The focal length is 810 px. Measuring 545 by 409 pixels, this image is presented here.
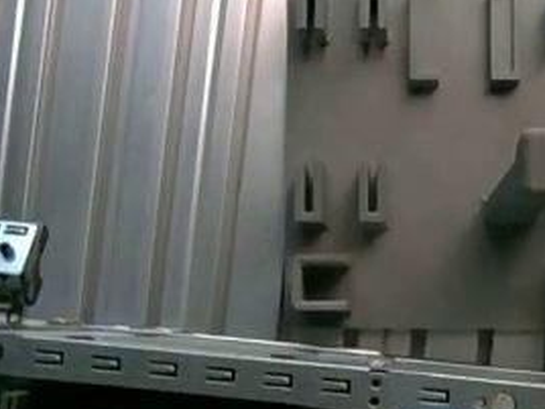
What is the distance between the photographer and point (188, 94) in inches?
20.09

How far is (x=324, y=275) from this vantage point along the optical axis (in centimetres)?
45.7

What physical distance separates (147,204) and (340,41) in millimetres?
150

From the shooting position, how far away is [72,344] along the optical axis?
31.7cm

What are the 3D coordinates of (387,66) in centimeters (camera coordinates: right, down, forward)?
(6.9, -8.1, 48.6)

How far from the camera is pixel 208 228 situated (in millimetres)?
495

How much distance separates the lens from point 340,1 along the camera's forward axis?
494mm

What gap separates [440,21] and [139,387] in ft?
0.945

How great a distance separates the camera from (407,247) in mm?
466

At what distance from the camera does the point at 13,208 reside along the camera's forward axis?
1.691ft

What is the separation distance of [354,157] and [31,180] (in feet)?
0.642

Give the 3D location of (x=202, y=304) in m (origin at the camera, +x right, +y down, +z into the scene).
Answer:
(-0.041, 0.060, 0.488)

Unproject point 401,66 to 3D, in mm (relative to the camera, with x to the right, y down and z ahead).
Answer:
(77, -81, 484)

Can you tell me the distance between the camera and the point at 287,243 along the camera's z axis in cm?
48.1

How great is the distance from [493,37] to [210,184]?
18.7 centimetres

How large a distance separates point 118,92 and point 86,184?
59 millimetres

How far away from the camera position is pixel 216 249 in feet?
1.614
